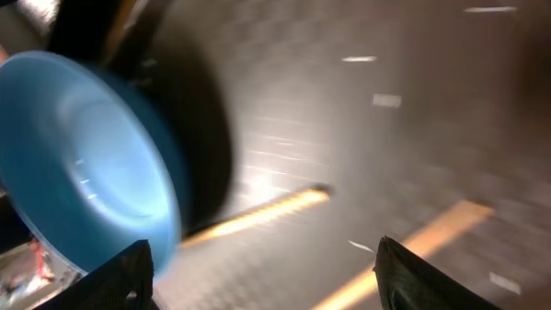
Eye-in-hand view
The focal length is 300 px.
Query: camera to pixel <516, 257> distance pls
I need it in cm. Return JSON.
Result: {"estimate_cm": 16.5}
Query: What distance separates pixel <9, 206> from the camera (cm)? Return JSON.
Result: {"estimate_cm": 34.3}
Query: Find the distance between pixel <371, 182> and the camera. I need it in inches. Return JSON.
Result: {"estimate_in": 7.4}
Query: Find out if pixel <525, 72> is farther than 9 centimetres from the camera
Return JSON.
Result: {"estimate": true}
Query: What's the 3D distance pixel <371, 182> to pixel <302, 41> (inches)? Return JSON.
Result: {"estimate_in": 3.8}
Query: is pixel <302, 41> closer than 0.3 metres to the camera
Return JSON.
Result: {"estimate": true}
